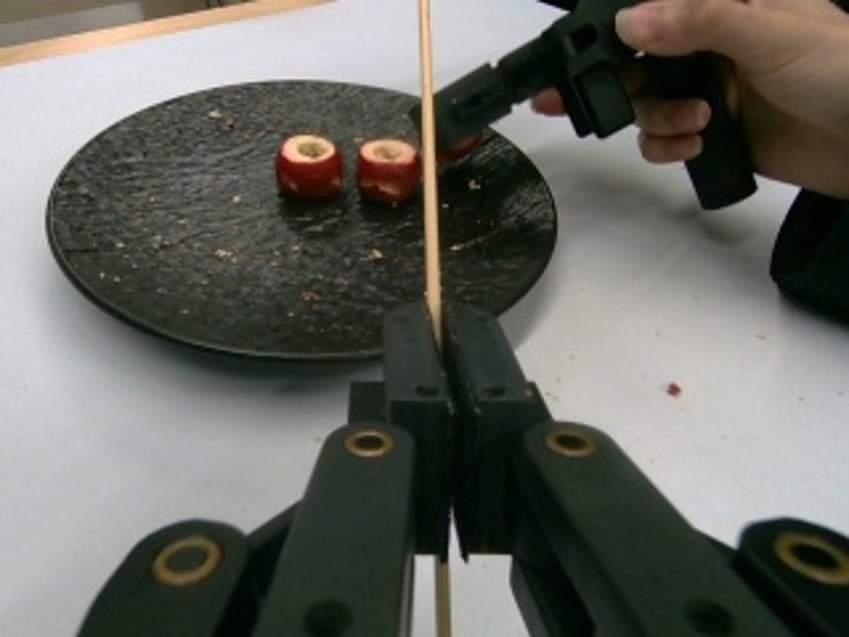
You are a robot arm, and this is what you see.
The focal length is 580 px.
Q: how wide would u say the red cored fruit at (309, 157) is
Reply in plain English.
A: It's about 2.9 centimeters across.
